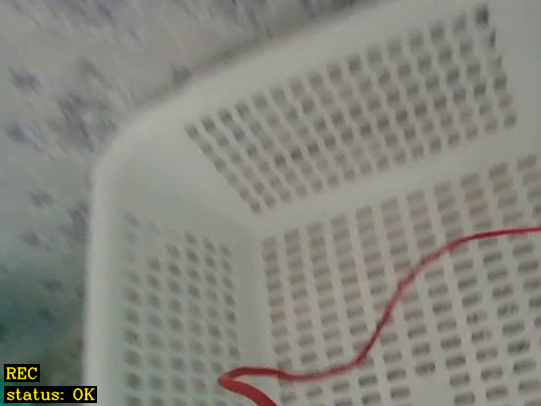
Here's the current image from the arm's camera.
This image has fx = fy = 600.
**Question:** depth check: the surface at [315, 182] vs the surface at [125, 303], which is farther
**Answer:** The surface at [315, 182]

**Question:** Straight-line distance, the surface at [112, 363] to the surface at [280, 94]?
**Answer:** 153 mm

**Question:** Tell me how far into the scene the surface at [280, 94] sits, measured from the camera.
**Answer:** 305 mm

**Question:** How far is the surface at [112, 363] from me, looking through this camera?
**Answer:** 276 mm

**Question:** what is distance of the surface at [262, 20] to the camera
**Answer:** 363 mm

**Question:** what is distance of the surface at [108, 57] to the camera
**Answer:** 331 mm

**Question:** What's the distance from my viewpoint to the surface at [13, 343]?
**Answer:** 456 mm

